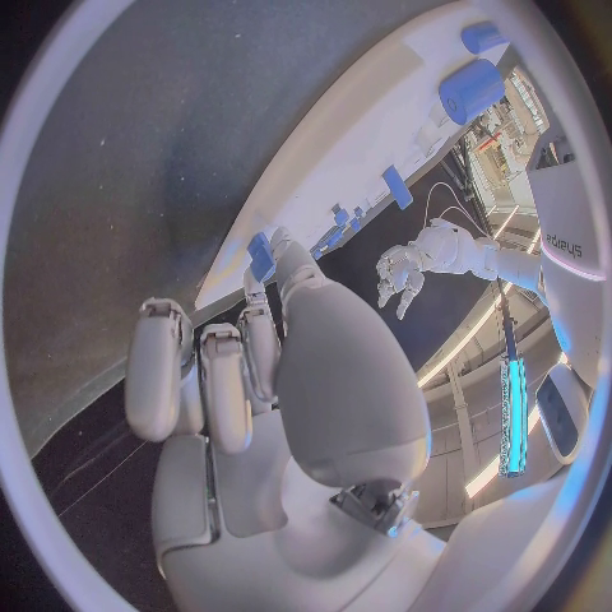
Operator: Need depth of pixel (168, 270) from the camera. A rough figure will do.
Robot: 8 centimetres
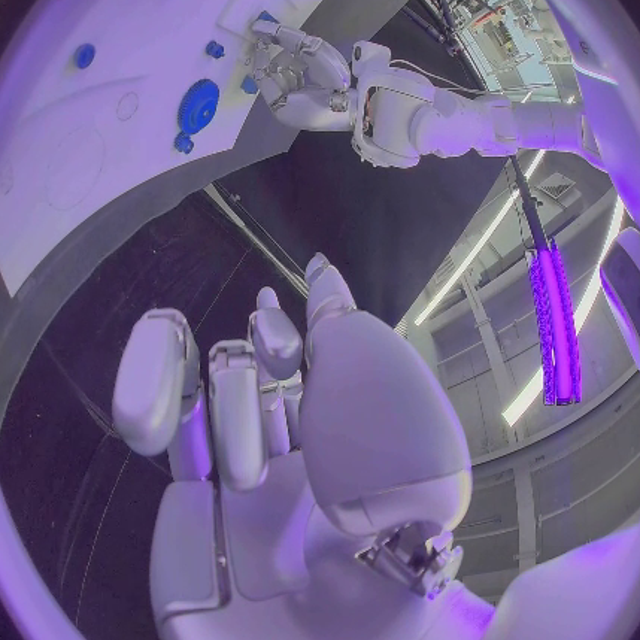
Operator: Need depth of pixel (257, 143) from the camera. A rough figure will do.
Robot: 42 centimetres
